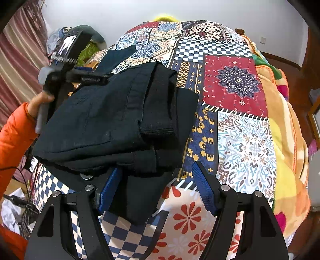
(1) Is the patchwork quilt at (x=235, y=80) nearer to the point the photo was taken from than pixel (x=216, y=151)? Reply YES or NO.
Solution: NO
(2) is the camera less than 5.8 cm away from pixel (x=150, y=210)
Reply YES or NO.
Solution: NO
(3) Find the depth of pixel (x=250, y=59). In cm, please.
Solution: About 23.6 cm
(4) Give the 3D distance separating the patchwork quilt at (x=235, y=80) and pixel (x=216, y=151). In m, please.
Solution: About 0.205 m
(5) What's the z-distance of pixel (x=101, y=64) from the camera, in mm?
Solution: About 511 mm
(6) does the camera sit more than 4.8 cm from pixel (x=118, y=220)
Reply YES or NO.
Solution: YES
